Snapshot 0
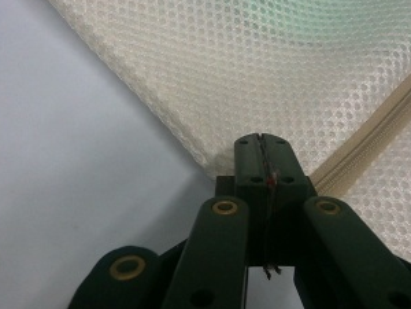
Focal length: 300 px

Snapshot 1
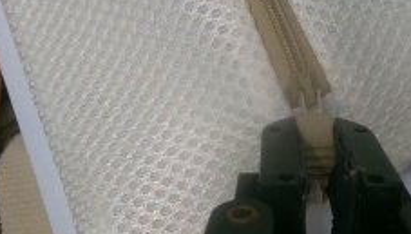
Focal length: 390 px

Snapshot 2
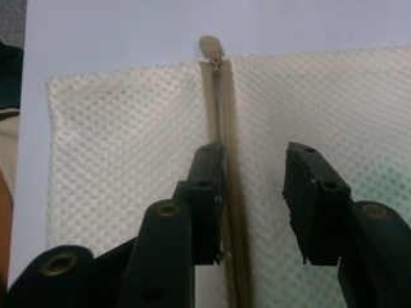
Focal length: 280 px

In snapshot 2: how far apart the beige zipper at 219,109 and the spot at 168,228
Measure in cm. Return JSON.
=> {"estimate_cm": 8.3}
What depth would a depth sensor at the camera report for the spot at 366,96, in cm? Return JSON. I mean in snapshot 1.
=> {"estimate_cm": 12.4}
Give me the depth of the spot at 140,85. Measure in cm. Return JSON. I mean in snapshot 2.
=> {"estimate_cm": 13.8}
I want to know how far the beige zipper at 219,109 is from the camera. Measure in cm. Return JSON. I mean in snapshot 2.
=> {"estimate_cm": 13.7}
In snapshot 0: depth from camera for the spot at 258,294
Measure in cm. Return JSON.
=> {"estimate_cm": 9.8}
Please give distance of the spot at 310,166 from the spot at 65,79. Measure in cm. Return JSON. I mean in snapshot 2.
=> {"estimate_cm": 11.5}
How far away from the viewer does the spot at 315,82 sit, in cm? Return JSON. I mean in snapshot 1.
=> {"estimate_cm": 11.1}
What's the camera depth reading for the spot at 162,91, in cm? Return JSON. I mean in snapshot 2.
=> {"estimate_cm": 13.8}
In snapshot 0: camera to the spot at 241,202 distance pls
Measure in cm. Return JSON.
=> {"estimate_cm": 7.1}
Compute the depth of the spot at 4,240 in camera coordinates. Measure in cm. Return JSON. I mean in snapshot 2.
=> {"estimate_cm": 18.7}
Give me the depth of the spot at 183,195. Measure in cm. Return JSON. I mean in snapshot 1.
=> {"estimate_cm": 12.4}
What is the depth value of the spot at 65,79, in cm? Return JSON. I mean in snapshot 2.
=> {"estimate_cm": 13.2}
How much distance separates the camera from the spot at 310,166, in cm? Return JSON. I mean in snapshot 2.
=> {"estimate_cm": 8.1}
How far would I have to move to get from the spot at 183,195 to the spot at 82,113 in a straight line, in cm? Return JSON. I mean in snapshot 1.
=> {"estimate_cm": 4.9}
